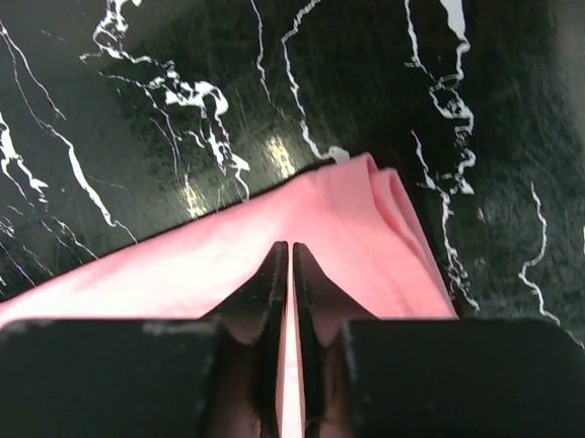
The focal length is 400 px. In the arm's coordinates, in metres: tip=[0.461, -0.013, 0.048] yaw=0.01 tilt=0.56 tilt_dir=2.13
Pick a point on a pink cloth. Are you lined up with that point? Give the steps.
Pink cloth: at (349, 210)
Where the gripper would land: (310, 218)
Gap right in the picture ≈ 0.018 m
Gap up in the picture ≈ 0.007 m
Picture right, in the arm's axes = (cos(yaw), sin(yaw)) = (cos(0.01), sin(0.01)) = (1.000, 0.010)
Picture up, in the arm's axes = (-sin(yaw), cos(yaw)) = (-0.010, 1.000)
Move = gap right * picture right + gap up * picture up = 0.018 * (1.000, 0.010) + 0.007 * (-0.010, 1.000) = (0.018, 0.007) m
Target = tip + move = (0.461, -0.013) + (0.018, 0.007) = (0.479, -0.006) m
Length of the move = sqrt(0.018^2 + 0.007^2) = 0.019 m
Lined up (within 0.02 m)? 0.019 < 0.02, so yes
